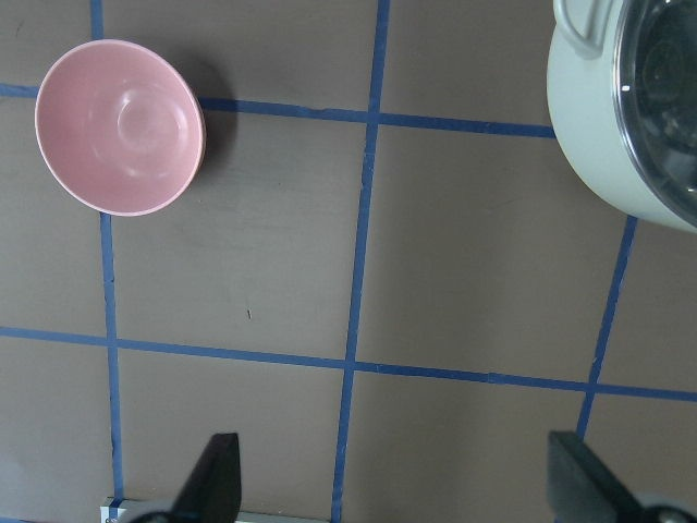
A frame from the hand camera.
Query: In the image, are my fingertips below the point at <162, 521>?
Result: No.
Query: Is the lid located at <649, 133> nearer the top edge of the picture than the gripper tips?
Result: Yes.
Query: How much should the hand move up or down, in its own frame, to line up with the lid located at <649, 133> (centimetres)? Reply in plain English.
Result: You'd move 12.3 cm up.
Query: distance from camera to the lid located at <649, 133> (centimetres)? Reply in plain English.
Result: The depth is 32.4 cm.
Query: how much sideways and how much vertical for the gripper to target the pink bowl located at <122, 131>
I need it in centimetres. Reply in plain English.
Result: Shift 21.1 cm left and 14.2 cm up.
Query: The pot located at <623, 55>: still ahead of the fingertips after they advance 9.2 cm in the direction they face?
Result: Yes
